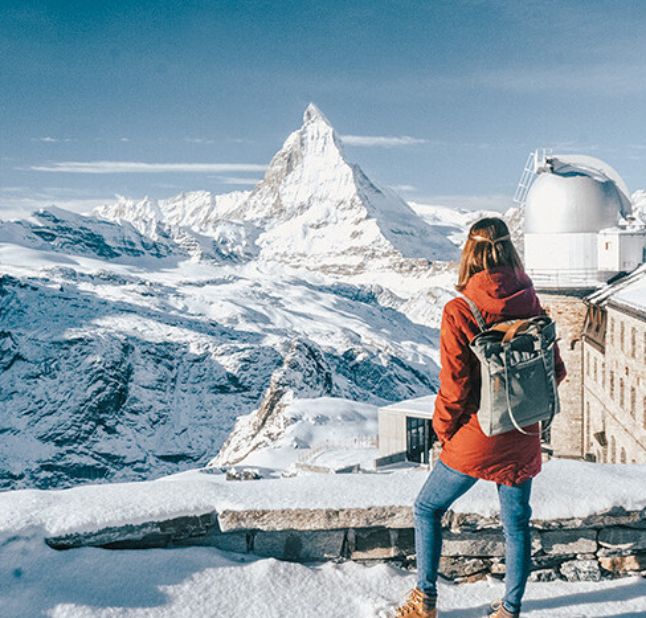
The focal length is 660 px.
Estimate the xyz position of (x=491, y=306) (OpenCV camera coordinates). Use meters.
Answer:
(0.97, -0.01, 3.80)

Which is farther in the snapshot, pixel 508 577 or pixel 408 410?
pixel 408 410

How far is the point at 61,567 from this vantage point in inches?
167

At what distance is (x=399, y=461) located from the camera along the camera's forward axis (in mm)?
26729

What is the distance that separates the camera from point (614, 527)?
15.8 ft

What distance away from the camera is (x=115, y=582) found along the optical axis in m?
4.23

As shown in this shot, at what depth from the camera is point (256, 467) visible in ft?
118

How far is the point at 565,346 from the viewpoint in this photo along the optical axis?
2917 centimetres

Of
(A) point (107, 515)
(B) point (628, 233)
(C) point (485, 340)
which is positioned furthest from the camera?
(B) point (628, 233)

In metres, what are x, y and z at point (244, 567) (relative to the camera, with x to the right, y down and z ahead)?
(-0.54, 1.77, 4.53)

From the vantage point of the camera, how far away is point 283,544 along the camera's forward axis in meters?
4.76

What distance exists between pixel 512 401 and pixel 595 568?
203 cm

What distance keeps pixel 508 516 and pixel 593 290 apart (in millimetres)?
27050

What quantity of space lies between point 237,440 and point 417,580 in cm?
6239

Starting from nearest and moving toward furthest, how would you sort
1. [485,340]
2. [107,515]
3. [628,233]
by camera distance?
1. [485,340]
2. [107,515]
3. [628,233]

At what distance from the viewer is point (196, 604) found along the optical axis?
416 centimetres

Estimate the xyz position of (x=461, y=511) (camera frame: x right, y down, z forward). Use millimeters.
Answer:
(986, 1444, 4678)

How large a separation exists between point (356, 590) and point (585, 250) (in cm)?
2728

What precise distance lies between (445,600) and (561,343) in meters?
26.8

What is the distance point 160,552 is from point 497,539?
93.9 inches

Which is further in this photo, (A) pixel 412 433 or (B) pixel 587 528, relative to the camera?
(A) pixel 412 433

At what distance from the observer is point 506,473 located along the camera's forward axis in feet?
12.6
